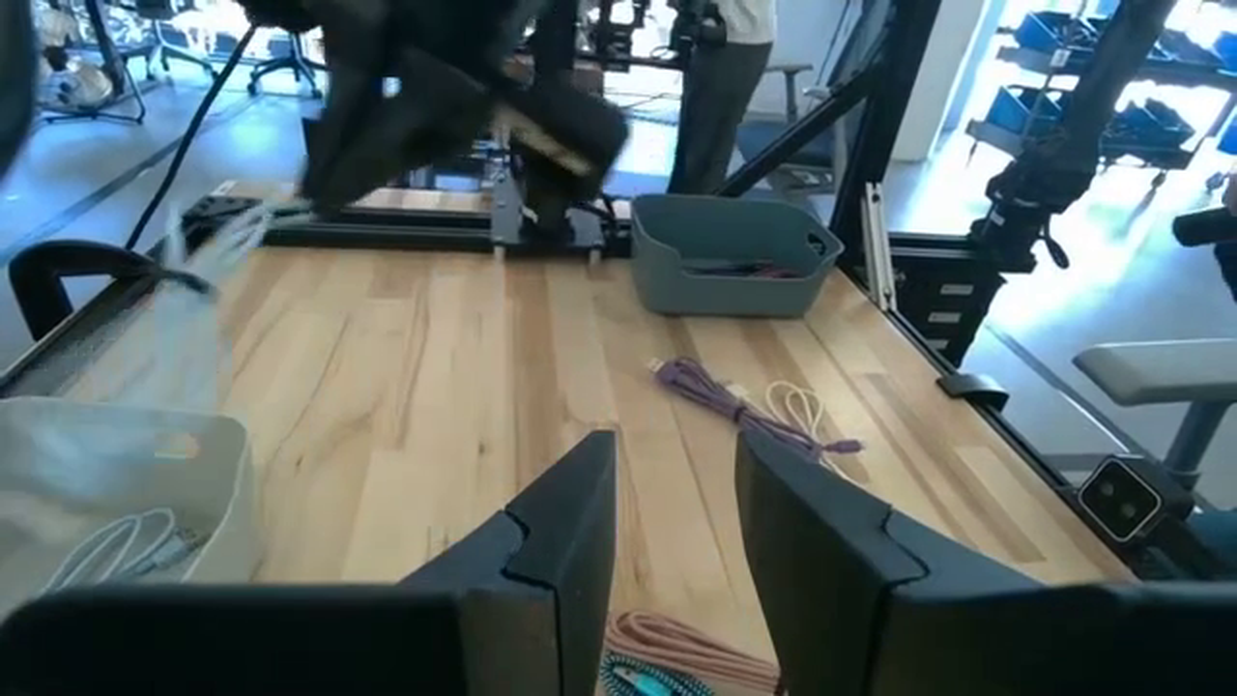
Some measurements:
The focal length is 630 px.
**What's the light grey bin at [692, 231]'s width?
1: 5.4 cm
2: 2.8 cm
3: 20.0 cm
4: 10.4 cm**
3: 20.0 cm

